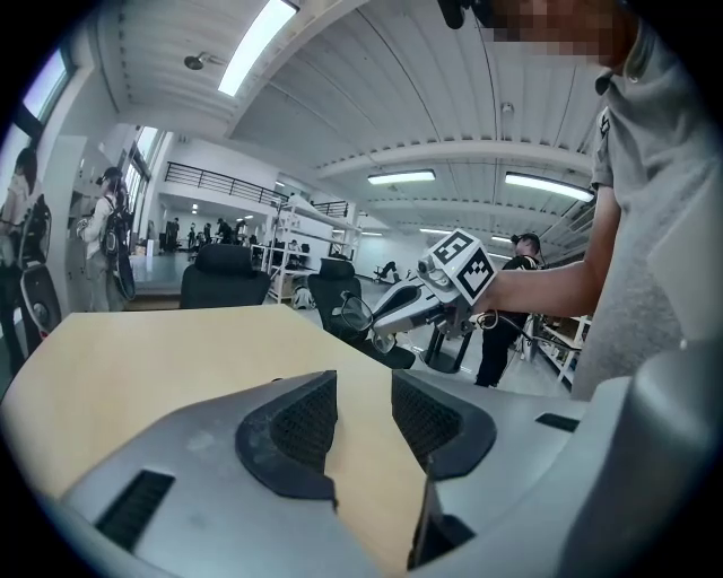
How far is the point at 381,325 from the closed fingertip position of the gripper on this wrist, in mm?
130

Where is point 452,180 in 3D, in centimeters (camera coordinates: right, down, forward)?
(156.8, -195.6, 255.3)

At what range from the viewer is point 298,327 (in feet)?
2.185

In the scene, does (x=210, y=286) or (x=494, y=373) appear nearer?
(x=210, y=286)

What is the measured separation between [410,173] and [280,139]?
2.195 metres

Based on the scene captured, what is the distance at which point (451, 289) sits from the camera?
0.712 feet

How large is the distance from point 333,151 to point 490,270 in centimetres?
330.2

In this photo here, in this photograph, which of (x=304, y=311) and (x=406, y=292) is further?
(x=304, y=311)

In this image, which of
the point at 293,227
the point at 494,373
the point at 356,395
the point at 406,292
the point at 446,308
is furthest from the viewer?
the point at 293,227

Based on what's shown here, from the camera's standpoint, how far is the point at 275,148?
234.9cm

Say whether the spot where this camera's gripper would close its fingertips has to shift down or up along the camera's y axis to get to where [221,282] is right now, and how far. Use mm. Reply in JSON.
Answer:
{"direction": "up", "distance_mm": 87}

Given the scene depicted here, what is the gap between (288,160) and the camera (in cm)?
269.5

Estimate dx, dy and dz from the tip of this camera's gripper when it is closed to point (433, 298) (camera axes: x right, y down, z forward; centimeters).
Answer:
(8.8, -4.0, 11.9)

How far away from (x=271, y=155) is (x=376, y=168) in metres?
1.965

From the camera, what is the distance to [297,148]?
7.796ft

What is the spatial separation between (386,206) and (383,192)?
494mm

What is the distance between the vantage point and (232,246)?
792mm

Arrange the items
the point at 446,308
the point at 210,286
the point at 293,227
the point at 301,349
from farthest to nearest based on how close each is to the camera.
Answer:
the point at 293,227 > the point at 210,286 > the point at 301,349 > the point at 446,308

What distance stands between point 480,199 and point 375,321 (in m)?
4.000

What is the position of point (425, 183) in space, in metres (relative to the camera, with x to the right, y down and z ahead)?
(1.189, -2.082, 2.940)

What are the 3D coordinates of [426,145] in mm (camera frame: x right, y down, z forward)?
(837, -1962, 1836)

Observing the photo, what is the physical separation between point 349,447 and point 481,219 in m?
5.166

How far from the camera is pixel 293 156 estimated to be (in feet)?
8.659

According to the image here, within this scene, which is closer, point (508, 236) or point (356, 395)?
point (356, 395)

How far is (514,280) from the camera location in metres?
0.229

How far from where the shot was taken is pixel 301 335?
1.999 ft

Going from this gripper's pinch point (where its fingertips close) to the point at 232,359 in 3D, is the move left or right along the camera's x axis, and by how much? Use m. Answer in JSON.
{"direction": "left", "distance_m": 0.365}
